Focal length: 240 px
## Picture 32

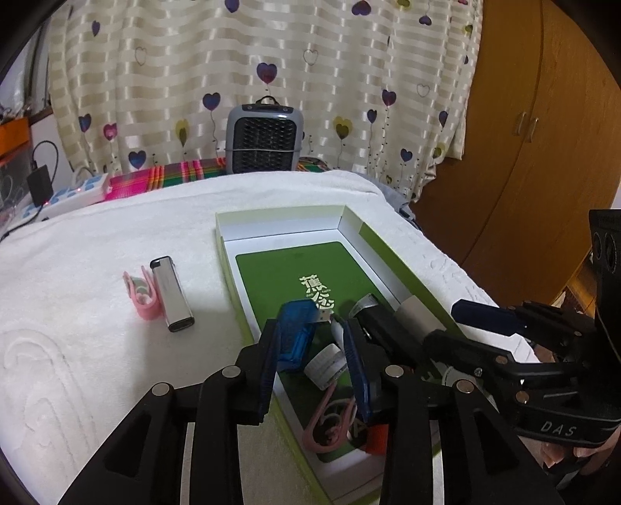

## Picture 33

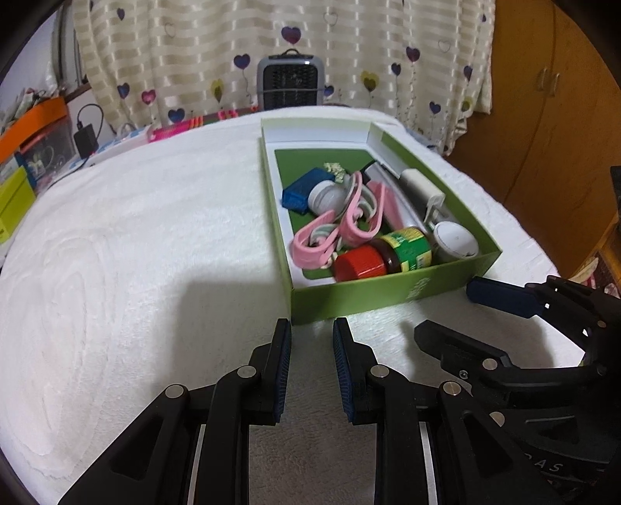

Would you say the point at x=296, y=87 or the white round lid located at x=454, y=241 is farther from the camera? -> the point at x=296, y=87
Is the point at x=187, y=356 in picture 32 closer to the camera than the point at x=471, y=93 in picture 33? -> yes
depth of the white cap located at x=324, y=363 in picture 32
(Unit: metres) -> 0.132 m
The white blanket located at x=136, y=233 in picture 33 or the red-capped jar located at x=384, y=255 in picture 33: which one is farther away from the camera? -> the white blanket
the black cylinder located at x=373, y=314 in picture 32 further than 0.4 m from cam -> no
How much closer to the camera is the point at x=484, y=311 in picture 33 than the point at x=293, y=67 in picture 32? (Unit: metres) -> 0.352 m
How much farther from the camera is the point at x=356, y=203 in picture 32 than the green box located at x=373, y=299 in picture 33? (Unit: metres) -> 0.222 m
